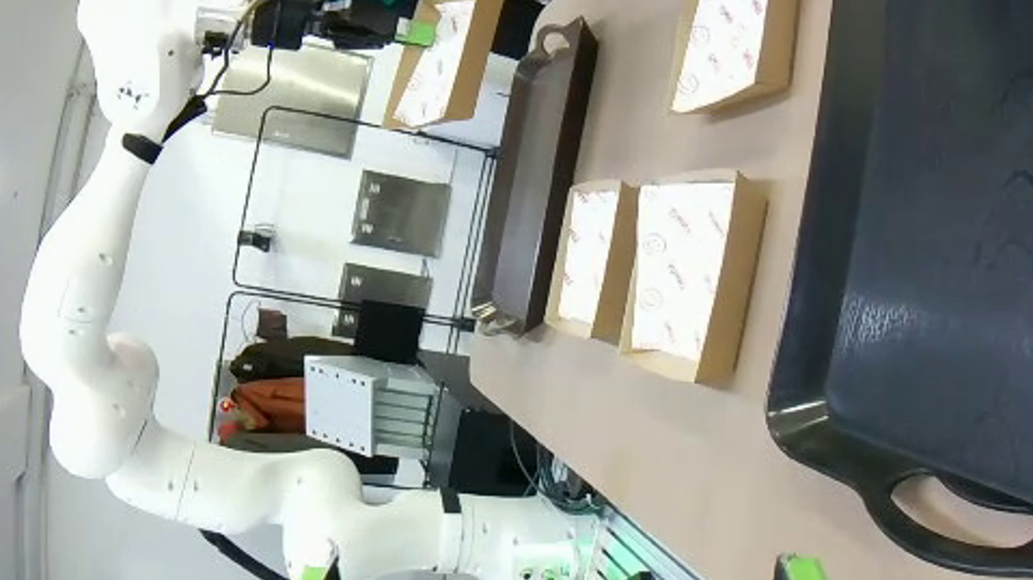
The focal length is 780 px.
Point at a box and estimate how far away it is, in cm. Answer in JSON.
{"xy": [699, 223], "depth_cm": 53.9}
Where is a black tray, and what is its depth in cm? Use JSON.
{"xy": [1006, 326], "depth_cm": 30.0}
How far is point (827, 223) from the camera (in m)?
0.409
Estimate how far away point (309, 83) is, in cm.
408.0
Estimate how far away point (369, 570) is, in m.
0.962
